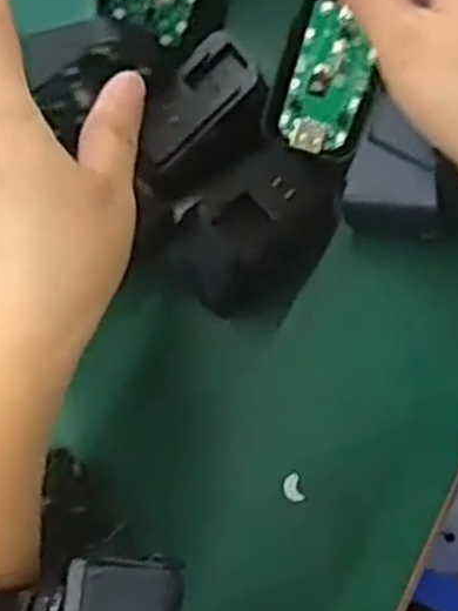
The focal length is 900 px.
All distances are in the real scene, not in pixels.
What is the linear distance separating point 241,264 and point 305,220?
42mm

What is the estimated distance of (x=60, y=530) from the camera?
34.6cm

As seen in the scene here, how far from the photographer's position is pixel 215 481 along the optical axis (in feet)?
1.190

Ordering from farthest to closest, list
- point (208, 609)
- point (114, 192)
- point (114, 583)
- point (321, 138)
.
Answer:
point (321, 138), point (208, 609), point (114, 192), point (114, 583)

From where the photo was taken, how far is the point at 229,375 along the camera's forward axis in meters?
0.374

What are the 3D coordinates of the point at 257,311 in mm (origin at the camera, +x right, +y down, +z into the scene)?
(12, 3, 375)

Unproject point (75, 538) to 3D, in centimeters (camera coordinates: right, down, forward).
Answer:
(-5.8, 8.9, 34.7)

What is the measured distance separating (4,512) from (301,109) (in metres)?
0.213

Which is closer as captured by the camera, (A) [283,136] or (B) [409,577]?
(B) [409,577]

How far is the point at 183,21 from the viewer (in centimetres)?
38.5

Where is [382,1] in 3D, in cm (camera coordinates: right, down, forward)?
(5.5, -10.8, 31.7)

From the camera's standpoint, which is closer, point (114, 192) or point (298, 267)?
point (114, 192)

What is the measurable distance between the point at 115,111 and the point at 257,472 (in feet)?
0.495

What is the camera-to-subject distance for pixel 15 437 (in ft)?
0.822

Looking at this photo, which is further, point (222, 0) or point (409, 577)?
point (222, 0)

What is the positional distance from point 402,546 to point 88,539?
122mm

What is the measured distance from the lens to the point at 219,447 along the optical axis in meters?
0.367

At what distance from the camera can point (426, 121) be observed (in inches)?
12.63

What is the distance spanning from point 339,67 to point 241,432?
159mm

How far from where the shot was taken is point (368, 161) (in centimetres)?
35.8

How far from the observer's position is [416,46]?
31.3cm

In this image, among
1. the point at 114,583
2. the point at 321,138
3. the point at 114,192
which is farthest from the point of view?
the point at 321,138

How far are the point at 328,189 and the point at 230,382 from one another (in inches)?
3.57
